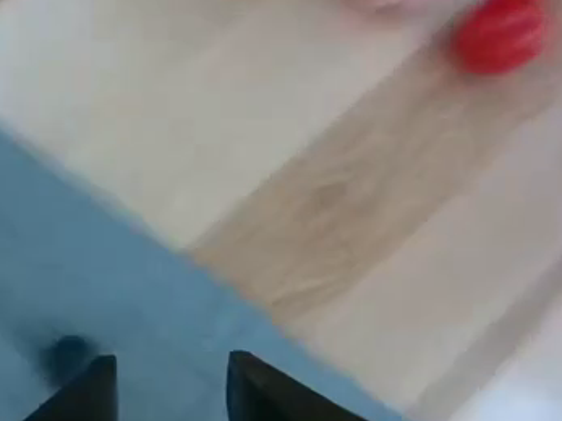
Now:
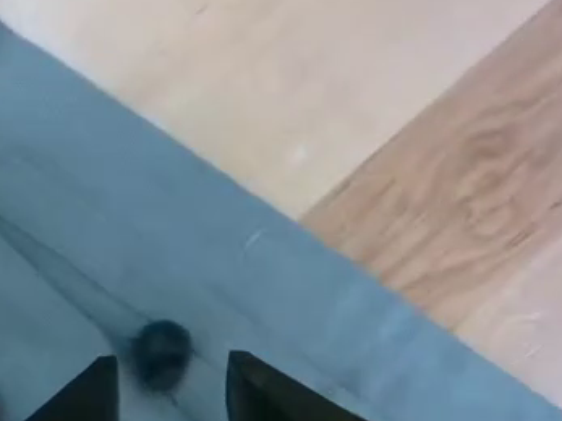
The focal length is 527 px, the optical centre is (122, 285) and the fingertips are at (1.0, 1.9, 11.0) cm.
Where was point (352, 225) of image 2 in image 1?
[226, 256]
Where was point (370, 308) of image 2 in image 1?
[240, 321]
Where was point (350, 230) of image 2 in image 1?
[225, 260]
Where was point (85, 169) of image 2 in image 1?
[6, 208]
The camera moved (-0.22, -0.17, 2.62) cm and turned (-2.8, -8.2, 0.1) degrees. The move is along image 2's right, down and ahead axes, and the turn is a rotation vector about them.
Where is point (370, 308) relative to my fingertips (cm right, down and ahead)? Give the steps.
Match in image 1: (240, 321)
Lens distortion: small
Without the rotation = (240, 321) rotated by (2.8, 8.2, -0.1) degrees = (322, 296)
Disparity in x = 322 - 370 = -48 px
Pixels from centre = 322 - 122 = 200 px
Depth = (focal length × move right - pixels from centre × move ahead) / disparity = (527 × (-0.22) - 200 × 2.62) / (-48) = (-115.94 - 524) / (-48) = -639.94 / (-48) = 13.3 cm
Right of the camera = (x - centre x) × depth / focal length = (370 - 122) × 13.3 / 527 = 6.3 cm
Down from the camera = (y - centre y) × depth / focal length = (308 - 285) × 13.3 / 527 = 0.6 cm
From the fingertips = (right, down, depth) - fingertips = (6.3, 0.6, 13.3) - (1.0, 1.9, 11.0) = (5.3, -1.3, 2.3) cm
If I closed now, would that point be between the fingertips? no
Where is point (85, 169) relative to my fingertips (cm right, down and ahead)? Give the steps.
Match in image 1: (6, 208)
Lens distortion: small
Without the rotation = (6, 208) rotated by (2.8, 8.2, -0.1) degrees = (82, 183)
Disparity in y = 183 - 169 = 14 px
Pixels from centre = 183 - 285 = -102 px
Depth = (focal length × move down - pixels from centre × move ahead) / disparity = (527 × (-0.17) - (-102) × 2.62) / 14 = (-89.59 - (-267.24)) / 14 = 177.65 / 14 = 12.7 cm
Right of the camera = (x - centre x) × depth / focal length = (85 - 122) × 12.7 / 527 = -0.9 cm
Down from the camera = (y - centre y) × depth / focal length = (169 - 285) × 12.7 / 527 = -2.8 cm
From the fingertips = (right, down, depth) - fingertips = (-0.9, -2.8, 12.7) - (1.0, 1.9, 11.0) = (-1.9, -4.7, 1.7) cm
If I closed now, would that point be between the fingertips? no
